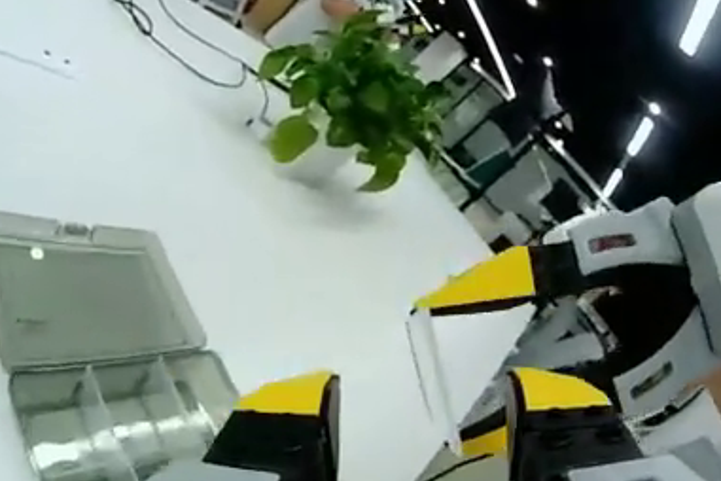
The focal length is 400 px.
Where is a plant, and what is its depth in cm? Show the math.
Location: (345, 78)
Edges: (270, 144), (420, 81)
Span in pixels = sqrt((420 - 270)^2 + (144 - 81)^2) = 163 px
Actual span: about 27.2 cm
Distance = focal length * actual span / span in pixels = 400 * 27.2 / 163 = 66.7 cm
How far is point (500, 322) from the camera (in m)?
1.060
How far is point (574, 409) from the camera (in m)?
0.076
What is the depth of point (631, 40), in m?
3.352
